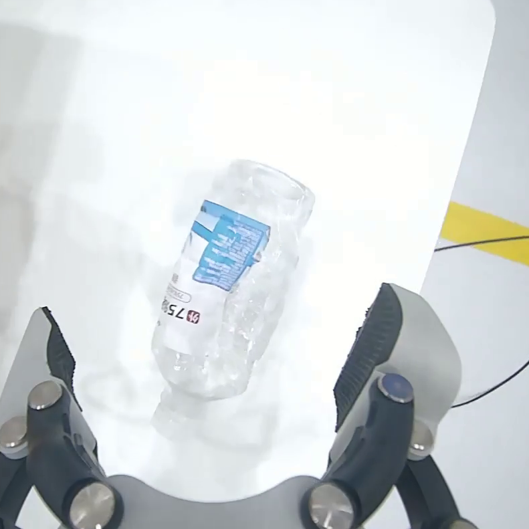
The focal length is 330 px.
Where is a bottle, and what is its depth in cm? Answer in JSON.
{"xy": [223, 302], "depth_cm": 19.0}
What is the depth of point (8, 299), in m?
0.24
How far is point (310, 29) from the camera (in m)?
0.23
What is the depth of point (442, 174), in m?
0.23
